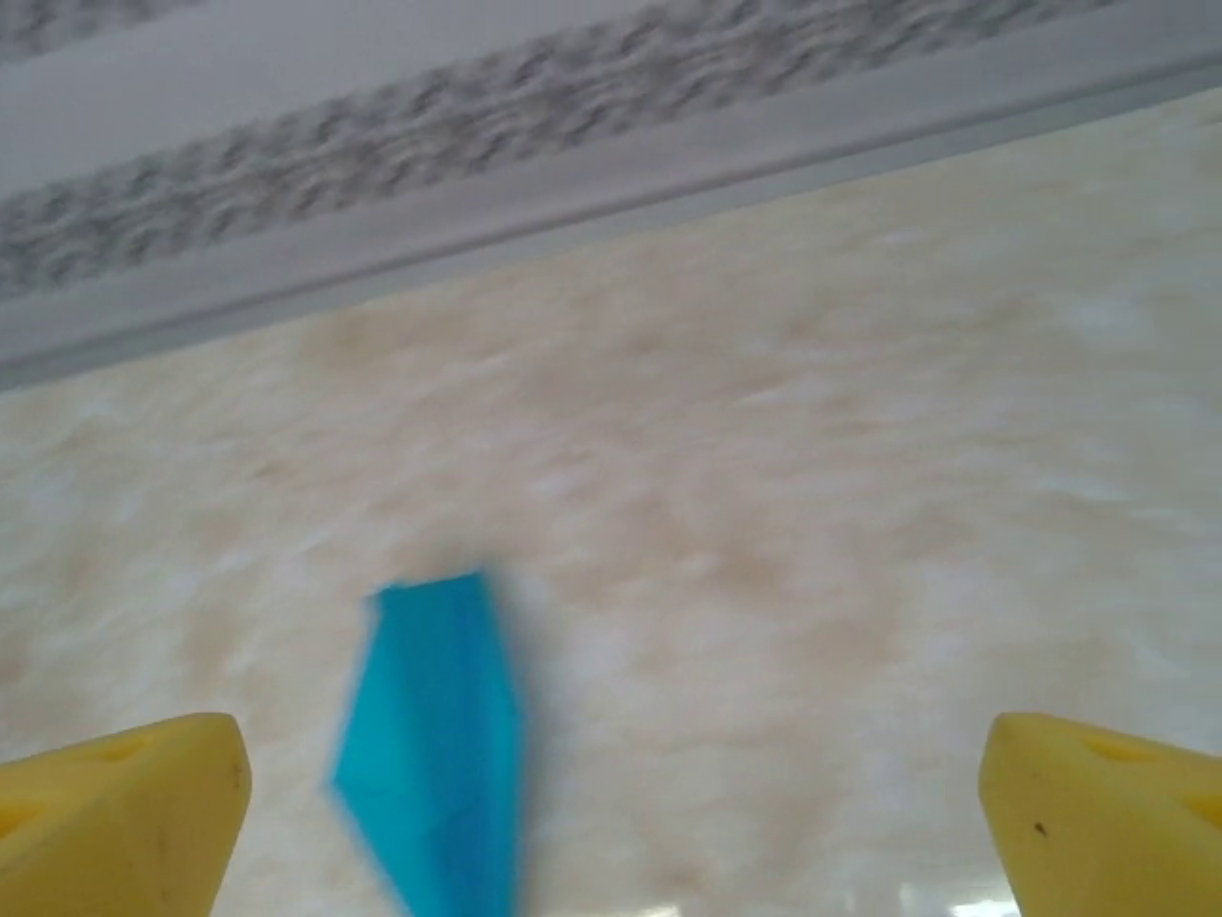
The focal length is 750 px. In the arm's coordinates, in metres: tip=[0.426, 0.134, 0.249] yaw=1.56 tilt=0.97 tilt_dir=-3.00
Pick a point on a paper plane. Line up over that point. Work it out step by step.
Paper plane: at (442, 747)
Spot straight below the gripper: (734, 835)
Offset right in the image ≈ -0.118 m
Offset up in the image ≈ 0.033 m
Image right, in the arm's axes = (cos(yaw), sin(yaw)) = (cos(1.56), sin(1.56)) = (0.011, 1.000)
Image up, in the arm's axes = (-sin(yaw), cos(yaw)) = (-1.000, 0.011)
Move = offset right × image right + offset up × image up = -0.118 × (0.011, 1.000) + 0.033 × (-1.000, 0.011) = (-0.034, -0.118) m
New position = tip + move = (0.426, 0.134) + (-0.034, -0.118) = (0.392, 0.016) m
Length of the move = √((-0.034)² + (-0.118)²) = 0.123 m
Lined up to begin with (within 0.02 m)? 0.123 ≥ 0.02, so no
